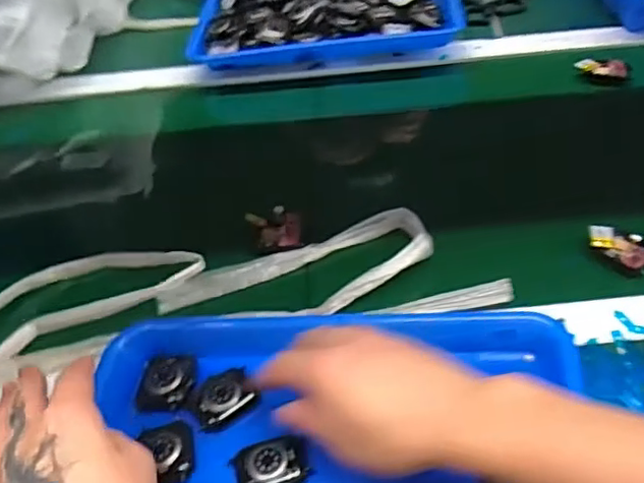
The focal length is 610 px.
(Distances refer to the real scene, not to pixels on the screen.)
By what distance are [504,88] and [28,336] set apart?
573 mm

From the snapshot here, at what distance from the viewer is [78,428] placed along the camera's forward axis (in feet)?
1.09

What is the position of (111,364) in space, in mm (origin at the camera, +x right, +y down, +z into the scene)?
(-143, 88, 456)

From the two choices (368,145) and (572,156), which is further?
(572,156)

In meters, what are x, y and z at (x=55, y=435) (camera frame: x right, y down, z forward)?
(-0.130, 0.098, 0.327)

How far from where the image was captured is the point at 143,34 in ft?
3.11

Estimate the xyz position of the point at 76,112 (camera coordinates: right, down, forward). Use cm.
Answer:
(-31.2, -16.7, 88.8)

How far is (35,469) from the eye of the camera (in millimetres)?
316

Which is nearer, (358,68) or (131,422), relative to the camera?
(131,422)

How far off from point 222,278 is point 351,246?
0.369ft

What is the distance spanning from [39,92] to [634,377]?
2.434 feet

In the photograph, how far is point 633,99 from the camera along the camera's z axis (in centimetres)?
145.4

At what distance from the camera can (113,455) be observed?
33.0cm

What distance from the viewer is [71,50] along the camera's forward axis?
0.80m

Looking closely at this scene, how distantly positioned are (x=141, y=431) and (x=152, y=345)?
6.7 centimetres

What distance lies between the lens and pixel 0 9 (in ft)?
2.51

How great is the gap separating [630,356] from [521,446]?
188mm

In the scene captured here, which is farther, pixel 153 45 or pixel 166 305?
pixel 153 45

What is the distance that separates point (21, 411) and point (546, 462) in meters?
0.28

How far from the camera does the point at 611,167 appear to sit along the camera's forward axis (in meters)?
1.55

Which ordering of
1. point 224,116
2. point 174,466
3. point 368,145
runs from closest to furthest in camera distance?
point 174,466 → point 224,116 → point 368,145

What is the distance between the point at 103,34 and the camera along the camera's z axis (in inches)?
34.12

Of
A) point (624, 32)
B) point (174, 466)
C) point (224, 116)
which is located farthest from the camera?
point (224, 116)
